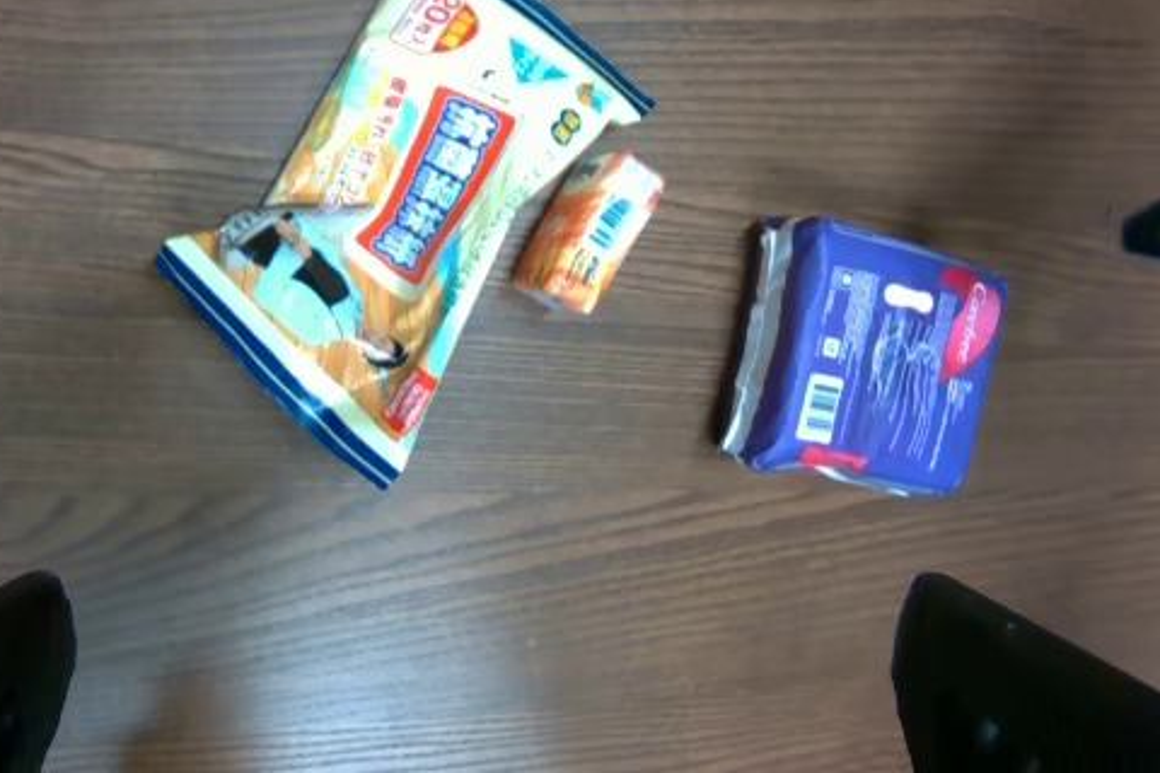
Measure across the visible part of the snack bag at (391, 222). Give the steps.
Actual span ~ 21.9 cm
Opposite edges: (263, 382), (554, 21)
Apparent span = sqrt((554 - 263)**2 + (382 - 21)**2) = 464 px
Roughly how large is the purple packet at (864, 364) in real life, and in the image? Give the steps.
Actual span ~ 12.2 cm
Opposite edges: (842, 478), (889, 239)
Apparent span = sqrt((889 - 842)**2 + (478 - 239)**2) = 244 px
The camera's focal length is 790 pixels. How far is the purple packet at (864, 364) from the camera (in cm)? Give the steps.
Depth = focal length * actual span / apparent span = 790 * 12.2 / 244 = 39.5 cm
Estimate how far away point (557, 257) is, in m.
0.359
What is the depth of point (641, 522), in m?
0.426
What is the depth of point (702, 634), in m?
0.440
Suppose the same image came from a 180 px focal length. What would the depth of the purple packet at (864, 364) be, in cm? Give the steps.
Depth = focal length * actual span / apparent span = 180 * 12.2 / 244 = 9.0 cm
